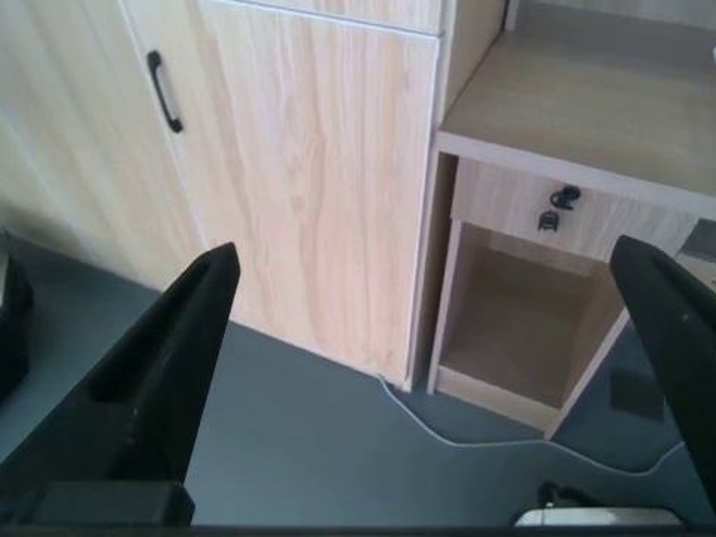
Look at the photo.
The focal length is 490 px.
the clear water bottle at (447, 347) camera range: no clear water bottle visible
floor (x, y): (333, 433)
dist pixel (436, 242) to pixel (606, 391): 56.4 centimetres
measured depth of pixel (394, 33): 50.2 centimetres
